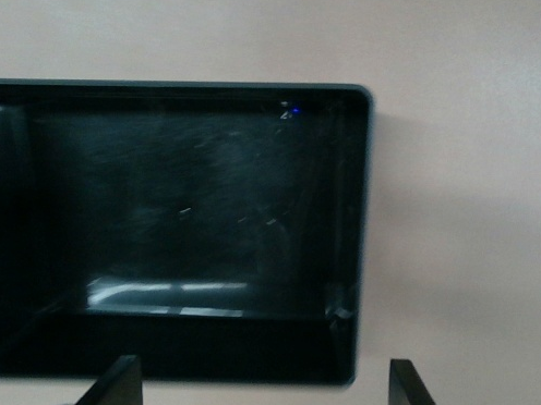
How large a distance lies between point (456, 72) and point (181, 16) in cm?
24.8

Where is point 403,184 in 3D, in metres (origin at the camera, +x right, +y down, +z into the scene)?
(0.127, -0.017, 0.397)

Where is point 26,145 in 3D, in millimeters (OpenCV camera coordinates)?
(-229, -54, 413)

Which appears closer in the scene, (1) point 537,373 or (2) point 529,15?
(2) point 529,15

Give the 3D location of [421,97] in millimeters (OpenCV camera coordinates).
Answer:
(137, -96, 378)

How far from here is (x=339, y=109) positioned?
37.9 cm

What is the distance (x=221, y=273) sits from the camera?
0.430 m

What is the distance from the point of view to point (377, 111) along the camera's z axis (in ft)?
1.260

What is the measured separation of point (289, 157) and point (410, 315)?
0.207 metres

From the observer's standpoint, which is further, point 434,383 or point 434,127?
point 434,383

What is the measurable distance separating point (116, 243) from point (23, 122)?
14.0cm

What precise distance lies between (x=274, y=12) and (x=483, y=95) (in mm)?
202

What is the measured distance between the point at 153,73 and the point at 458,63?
274 mm

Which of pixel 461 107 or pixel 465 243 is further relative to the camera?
pixel 465 243

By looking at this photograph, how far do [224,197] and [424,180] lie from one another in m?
0.193

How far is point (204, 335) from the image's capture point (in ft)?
1.344

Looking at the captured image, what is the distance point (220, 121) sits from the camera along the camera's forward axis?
0.395m

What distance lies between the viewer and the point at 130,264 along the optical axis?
434 mm

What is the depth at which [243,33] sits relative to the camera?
1.238 ft

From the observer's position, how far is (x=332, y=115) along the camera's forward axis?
1.266 feet

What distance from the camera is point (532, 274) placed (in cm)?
40.8
